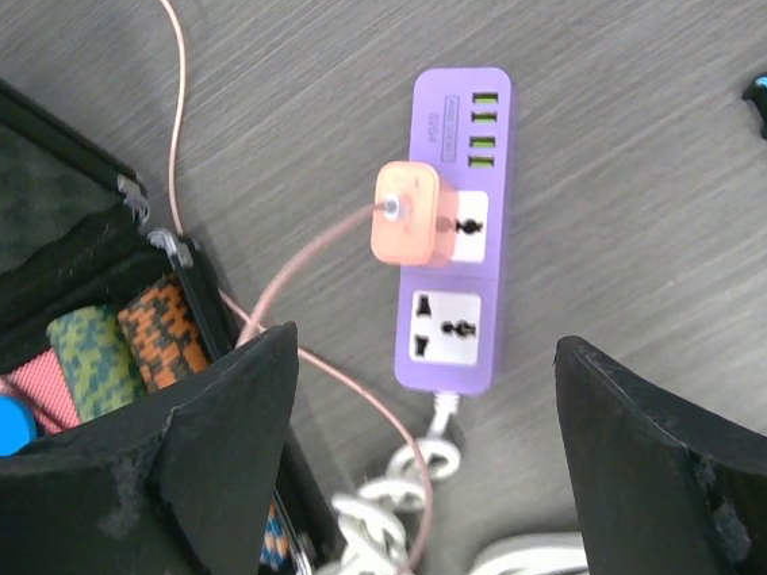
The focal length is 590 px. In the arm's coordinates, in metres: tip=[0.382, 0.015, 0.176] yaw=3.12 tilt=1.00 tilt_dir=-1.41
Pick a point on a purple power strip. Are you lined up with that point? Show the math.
Purple power strip: pixel (451, 319)
Going straight down, the gripper lands at: (513, 339)
Offset right in the image ≈ -0.025 m
Offset up in the image ≈ 0.009 m
Image right, in the arm's axes = (cos(yaw), sin(yaw)) = (cos(3.12), sin(3.12)) = (-1.000, 0.022)
Image up, in the arm's axes = (-sin(yaw), cos(yaw)) = (-0.022, -1.000)
Move = offset right × image right + offset up × image up = -0.025 × (-1.000, 0.022) + 0.009 × (-0.022, -1.000) = (0.025, -0.010) m
Target = tip + move = (0.382, 0.015) + (0.025, -0.010) = (0.407, 0.005) m
Distance to move = √(0.025² + (-0.010)²) = 0.027 m
Lined up (within 0.02 m)? 0.027 ≥ 0.02, so no
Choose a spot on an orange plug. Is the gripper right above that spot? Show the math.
Orange plug: pixel (407, 214)
Going straight down, the gripper lands at: (513, 339)
Offset right in the image ≈ -0.033 m
Offset up in the image ≈ 0.052 m
Image right, in the arm's axes = (cos(yaw), sin(yaw)) = (cos(3.12), sin(3.12)) = (-1.000, 0.022)
Image up, in the arm's axes = (-sin(yaw), cos(yaw)) = (-0.022, -1.000)
Move = offset right × image right + offset up × image up = -0.033 × (-1.000, 0.022) + 0.052 × (-0.022, -1.000) = (0.032, -0.053) m
Target = tip + move = (0.382, 0.015) + (0.032, -0.053) = (0.414, -0.038) m
Distance to move = √(0.032² + (-0.053)²) = 0.062 m
Lined up (within 0.02 m)? 0.062 ≥ 0.02, so no
